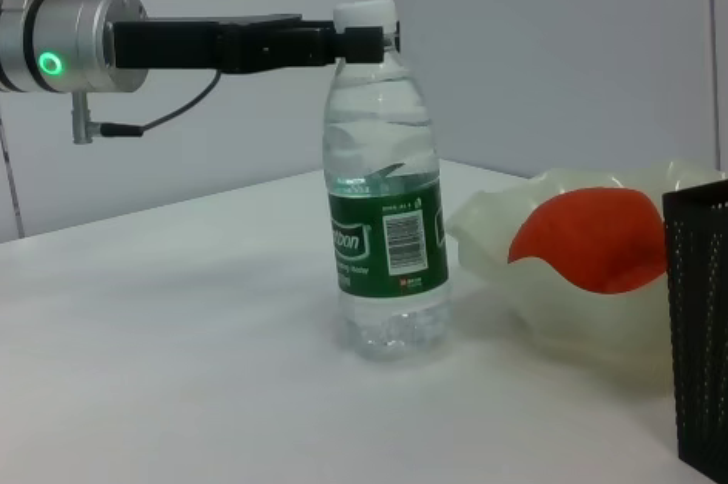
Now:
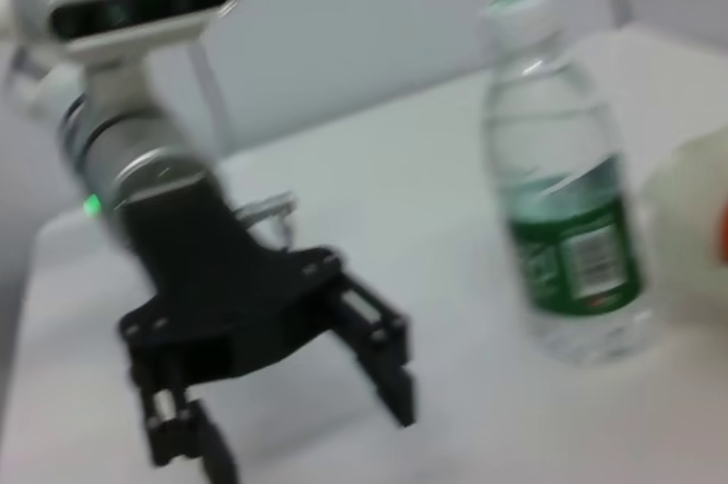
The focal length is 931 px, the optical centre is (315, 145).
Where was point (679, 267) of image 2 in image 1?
[474, 257]
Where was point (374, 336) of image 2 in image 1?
moved
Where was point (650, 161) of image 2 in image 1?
hidden
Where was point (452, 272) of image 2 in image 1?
[258, 294]
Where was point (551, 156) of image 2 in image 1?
[378, 147]
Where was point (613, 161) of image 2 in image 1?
[425, 161]
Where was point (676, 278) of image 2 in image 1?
[458, 295]
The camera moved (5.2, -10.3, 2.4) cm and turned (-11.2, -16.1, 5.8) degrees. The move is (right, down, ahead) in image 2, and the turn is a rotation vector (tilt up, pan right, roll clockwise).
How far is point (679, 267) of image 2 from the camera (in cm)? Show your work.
Match in image 1: (474, 257)
Lens distortion: small
Corrected for the turn = (474, 257) rotated by (11.2, 16.1, -5.8) degrees = (767, 43)
Disparity in y = 43 - 267 = -224 px
Pixels from centre = 43 - 145 = -102 px
Depth = (focal length × move down - pixels from centre × move ahead) / disparity = (931 × (-10.3) - (-102) × 2.4) / (-224) = (-9589.3 - (-244.8)) / (-224) = -9344.5 / (-224) = 41.7 cm
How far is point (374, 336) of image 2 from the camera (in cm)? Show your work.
Match in image 1: it moved, so can't triangulate
Estimated depth ≈ 33.1 cm
